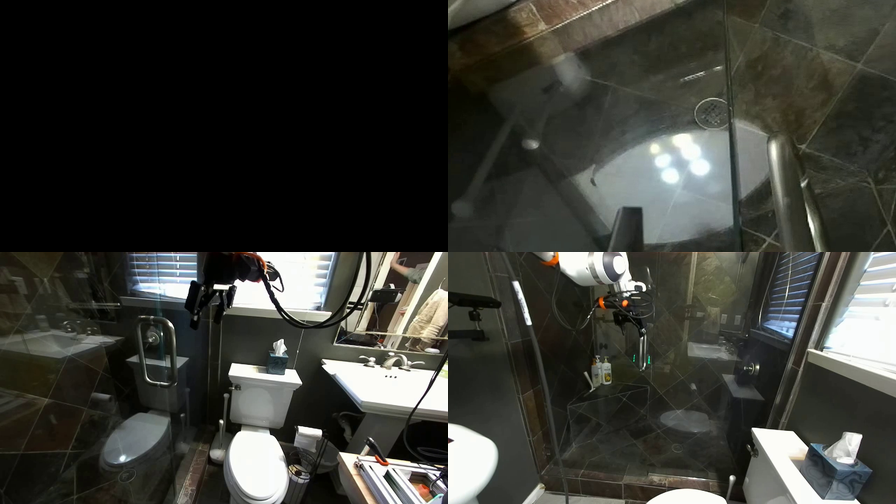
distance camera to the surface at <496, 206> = 1.08 m.
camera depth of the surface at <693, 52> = 1.28 m.
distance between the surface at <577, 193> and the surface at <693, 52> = 0.45 m.
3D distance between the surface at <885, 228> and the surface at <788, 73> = 0.51 m.
